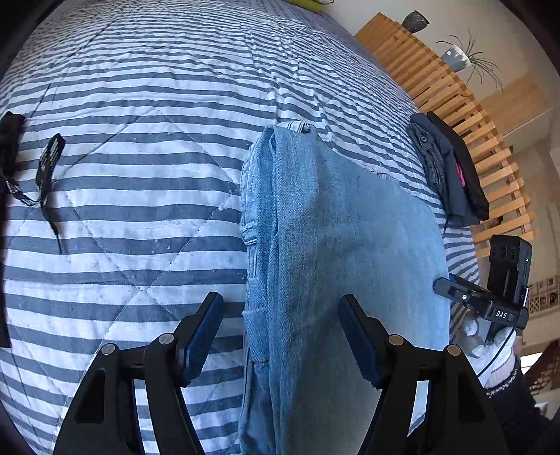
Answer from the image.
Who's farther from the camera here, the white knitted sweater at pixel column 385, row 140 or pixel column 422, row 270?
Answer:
Not in the image
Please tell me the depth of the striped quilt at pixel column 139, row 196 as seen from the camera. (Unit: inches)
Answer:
5.0
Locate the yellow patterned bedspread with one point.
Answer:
Not in frame
